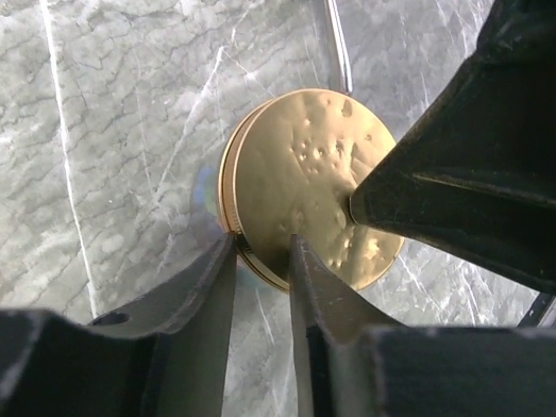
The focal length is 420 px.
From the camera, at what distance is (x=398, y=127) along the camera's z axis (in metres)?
0.277

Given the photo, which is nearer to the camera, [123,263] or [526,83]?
[526,83]

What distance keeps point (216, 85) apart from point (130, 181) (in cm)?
6.9

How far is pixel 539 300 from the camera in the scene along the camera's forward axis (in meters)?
0.322

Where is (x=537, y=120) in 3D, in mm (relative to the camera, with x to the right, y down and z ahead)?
(63, -21, 99)

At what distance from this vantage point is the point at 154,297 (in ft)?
0.293

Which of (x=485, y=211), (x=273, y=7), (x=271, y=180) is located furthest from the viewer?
(x=273, y=7)

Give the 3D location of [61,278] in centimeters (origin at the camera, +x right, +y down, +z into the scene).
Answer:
(-9.2, 2.9, 17.7)

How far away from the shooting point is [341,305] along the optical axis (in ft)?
0.279

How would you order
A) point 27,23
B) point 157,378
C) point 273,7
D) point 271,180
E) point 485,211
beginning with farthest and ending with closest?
1. point 273,7
2. point 27,23
3. point 271,180
4. point 485,211
5. point 157,378

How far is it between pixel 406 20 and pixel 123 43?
202 mm

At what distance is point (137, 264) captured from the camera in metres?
0.191

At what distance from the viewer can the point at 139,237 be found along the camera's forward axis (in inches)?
7.61

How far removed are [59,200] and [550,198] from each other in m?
0.180

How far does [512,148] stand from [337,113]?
77 millimetres

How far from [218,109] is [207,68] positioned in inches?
0.90

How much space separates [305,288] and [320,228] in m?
0.066

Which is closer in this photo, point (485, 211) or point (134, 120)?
point (485, 211)

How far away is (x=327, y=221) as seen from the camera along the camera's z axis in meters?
0.162

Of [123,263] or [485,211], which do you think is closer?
[485,211]

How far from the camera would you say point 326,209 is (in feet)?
0.534

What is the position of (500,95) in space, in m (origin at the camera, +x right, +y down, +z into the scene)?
(0.056, -0.029, 0.103)

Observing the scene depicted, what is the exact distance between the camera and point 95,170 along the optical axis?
18.8 cm
